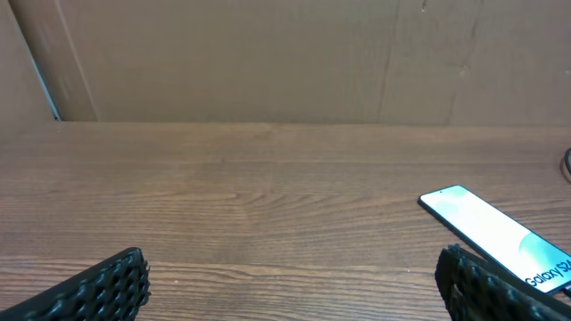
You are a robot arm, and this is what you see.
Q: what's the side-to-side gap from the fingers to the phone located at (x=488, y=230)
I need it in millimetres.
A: That's 231 millimetres to the right.
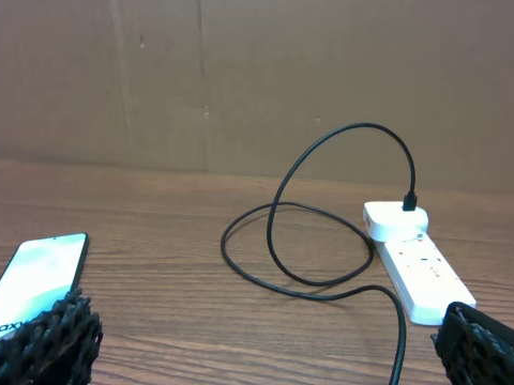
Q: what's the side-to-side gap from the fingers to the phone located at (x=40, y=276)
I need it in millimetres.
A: That's 247 millimetres to the left.
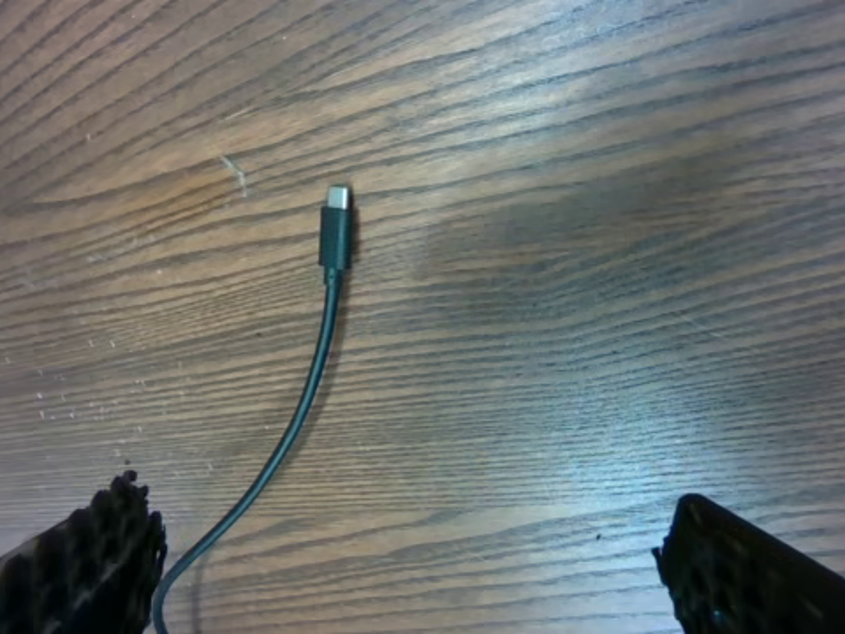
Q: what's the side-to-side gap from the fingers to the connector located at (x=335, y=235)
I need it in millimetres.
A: That's 29 millimetres to the left.
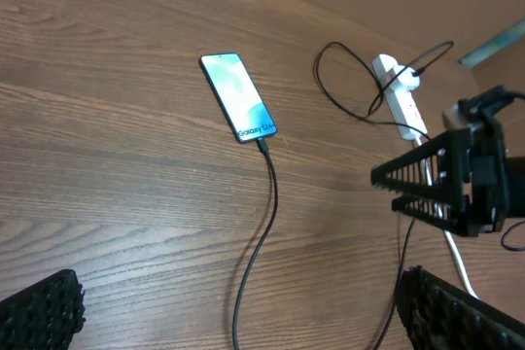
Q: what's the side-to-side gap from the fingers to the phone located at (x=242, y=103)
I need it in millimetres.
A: That's 15 millimetres to the right.
